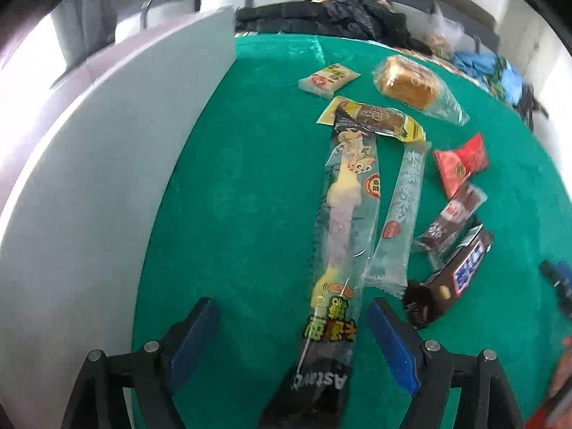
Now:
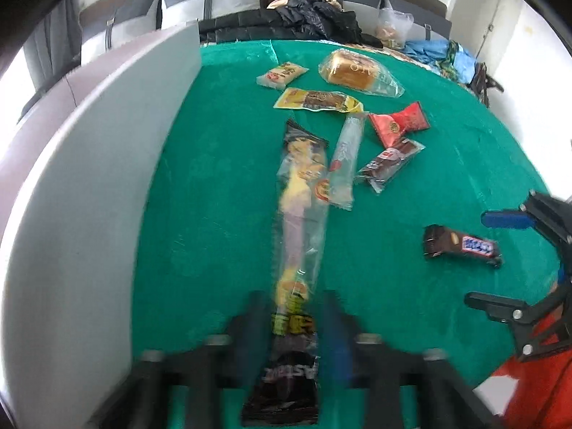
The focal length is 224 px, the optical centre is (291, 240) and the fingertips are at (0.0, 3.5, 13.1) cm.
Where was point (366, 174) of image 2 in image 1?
[427, 243]
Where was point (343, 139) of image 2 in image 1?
[402, 186]
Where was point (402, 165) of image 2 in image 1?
[464, 227]
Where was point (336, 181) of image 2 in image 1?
[391, 250]
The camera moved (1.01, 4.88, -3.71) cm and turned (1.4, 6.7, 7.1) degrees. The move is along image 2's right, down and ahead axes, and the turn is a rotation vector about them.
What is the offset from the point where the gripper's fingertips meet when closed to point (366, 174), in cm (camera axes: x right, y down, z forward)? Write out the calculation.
In image 1: (427, 243)
Lens distortion: large, but it mostly cancels out here
Without the rotation = (427, 243) rotated by (-1.4, -6.7, -7.1) degrees = (393, 234)
Parallax in y = 234 - 174 = 60 px
Pixels from centre = 234 - 240 = -6 px
Depth = (focal length * move down - pixels from centre * move ahead) / parallax = (224 * 4.88 - (-6) * (-3.71)) / 60 = (1093.12 - 22.26) / 60 = 1070.86 / 60 = 17.8 cm
Right of the camera ≈ 6.4 cm
Down from the camera ≈ -5.6 cm
From the fingertips = (right, down, depth) - fingertips = (6.4, -5.6, 17.8) - (0.0, 3.5, 13.1) = (6.4, -9.1, 4.7) cm
Would the fingertips close on that exact spot? no
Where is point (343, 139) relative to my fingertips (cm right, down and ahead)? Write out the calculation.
In image 1: (402, 186)
Lens distortion: large, but it mostly cancels out here
Without the rotation = (402, 186) rotated by (-1.4, -6.7, -7.1) degrees = (364, 183)
Parallax in y = 183 - 139 = 44 px
Pixels from centre = 183 - 240 = -57 px
Depth = (focal length * move down - pixels from centre * move ahead) / parallax = (224 * 4.88 - (-57) * (-3.71)) / 44 = (1093.12 - 211.47) / 44 = 881.65 / 44 = 20.0 cm
Right of the camera ≈ 5.0 cm
Down from the camera ≈ -9.9 cm
From the fingertips = (right, down, depth) - fingertips = (5.0, -9.9, 20.0) - (0.0, 3.5, 13.1) = (5.0, -13.4, 6.9) cm
Would the fingertips close on that exact spot? no
